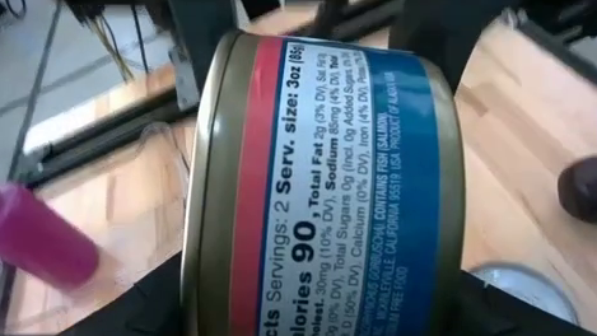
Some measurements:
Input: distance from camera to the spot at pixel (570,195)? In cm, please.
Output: 35.1 cm
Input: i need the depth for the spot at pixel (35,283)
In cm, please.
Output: 49.3 cm
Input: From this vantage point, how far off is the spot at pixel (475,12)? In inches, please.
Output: 4.2 in
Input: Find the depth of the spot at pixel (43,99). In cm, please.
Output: 273.9 cm
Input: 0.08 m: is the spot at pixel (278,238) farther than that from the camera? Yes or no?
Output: no
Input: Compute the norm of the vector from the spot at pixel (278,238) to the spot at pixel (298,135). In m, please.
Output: 0.017 m
